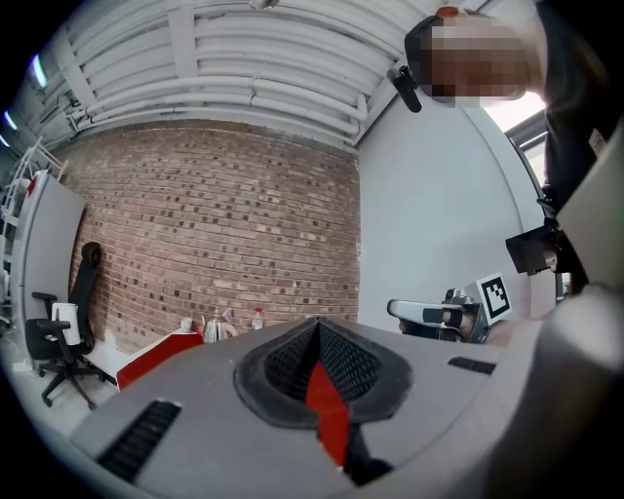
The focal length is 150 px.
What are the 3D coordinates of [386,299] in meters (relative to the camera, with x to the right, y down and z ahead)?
(0.490, 0.355, 0.906)

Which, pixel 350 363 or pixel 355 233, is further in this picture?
pixel 355 233

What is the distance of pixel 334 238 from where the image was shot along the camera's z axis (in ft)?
3.840

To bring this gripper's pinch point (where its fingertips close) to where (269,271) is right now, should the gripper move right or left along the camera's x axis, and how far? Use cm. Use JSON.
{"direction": "left", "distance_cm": 30.6}

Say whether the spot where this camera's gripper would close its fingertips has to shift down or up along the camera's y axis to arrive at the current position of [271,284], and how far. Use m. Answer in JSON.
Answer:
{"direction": "down", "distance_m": 0.195}

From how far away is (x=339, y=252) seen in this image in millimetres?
1160

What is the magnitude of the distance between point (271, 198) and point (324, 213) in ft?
1.416

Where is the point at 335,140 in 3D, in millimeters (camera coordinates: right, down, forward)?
(239, -1153, 1389)

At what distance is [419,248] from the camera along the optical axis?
759 millimetres

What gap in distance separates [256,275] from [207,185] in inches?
30.42

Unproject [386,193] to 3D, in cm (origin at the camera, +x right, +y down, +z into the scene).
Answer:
(57.2, -42.3, 105.7)

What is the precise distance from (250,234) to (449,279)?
3.956ft

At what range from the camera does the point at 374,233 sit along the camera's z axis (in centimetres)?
111.9

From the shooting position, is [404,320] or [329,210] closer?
[404,320]

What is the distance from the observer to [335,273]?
111.7 cm

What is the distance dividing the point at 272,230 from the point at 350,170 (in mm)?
1010

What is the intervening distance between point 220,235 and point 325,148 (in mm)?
1265

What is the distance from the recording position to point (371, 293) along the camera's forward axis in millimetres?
1035

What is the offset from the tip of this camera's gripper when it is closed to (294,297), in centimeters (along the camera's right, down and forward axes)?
(-13.8, 29.7, 87.5)

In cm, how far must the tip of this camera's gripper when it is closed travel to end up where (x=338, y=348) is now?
3.4

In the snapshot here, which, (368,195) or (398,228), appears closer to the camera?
(398,228)

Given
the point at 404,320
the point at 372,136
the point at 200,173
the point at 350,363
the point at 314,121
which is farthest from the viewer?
the point at 372,136

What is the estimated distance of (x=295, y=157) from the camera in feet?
3.949

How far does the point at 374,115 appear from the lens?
1.069 metres

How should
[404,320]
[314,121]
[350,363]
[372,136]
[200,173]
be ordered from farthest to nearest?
[372,136]
[314,121]
[200,173]
[404,320]
[350,363]

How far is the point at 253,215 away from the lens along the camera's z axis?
0.997 meters

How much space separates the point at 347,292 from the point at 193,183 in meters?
1.462
